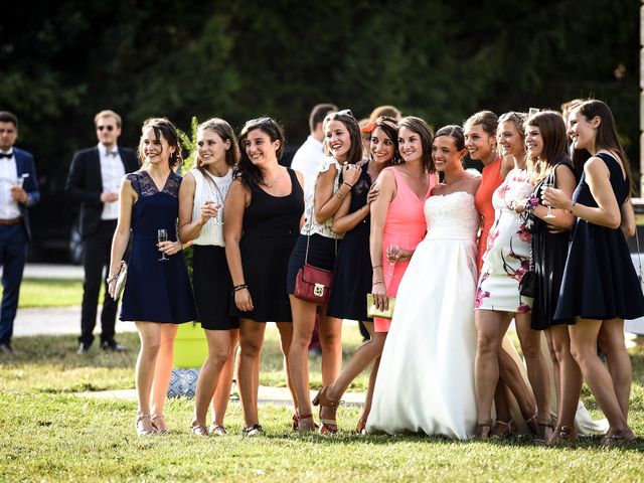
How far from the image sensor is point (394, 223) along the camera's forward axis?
542 inches

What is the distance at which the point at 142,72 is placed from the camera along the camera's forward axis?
54.4 metres

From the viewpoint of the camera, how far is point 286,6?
183ft

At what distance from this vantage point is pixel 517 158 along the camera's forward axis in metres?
13.3

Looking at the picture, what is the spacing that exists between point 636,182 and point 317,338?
6411 millimetres

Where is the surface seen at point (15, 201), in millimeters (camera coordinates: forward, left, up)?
(21617, 2887, 374)

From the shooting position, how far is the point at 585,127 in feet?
41.3

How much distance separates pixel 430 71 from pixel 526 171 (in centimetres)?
4338

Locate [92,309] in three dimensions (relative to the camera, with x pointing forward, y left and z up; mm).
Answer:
(21676, 2172, -642)

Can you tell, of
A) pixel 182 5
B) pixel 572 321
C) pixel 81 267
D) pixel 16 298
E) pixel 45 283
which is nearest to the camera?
pixel 572 321

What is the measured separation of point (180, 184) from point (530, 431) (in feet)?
8.51

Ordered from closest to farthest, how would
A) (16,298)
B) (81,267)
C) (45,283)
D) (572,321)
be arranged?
(572,321) → (16,298) → (45,283) → (81,267)

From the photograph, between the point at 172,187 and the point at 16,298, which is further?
the point at 16,298

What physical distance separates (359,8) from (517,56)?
4144 mm

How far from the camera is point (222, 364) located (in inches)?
540

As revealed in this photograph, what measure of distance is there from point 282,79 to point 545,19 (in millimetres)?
6785

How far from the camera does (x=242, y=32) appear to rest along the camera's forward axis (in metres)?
57.2

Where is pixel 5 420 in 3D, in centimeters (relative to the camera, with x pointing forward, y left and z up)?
(1461, 202, -114)

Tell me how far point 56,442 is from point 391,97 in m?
41.7

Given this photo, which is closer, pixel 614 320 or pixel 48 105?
pixel 614 320

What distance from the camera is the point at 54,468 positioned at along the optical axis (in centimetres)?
1170

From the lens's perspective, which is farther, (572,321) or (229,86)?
(229,86)

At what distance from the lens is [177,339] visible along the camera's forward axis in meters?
17.3
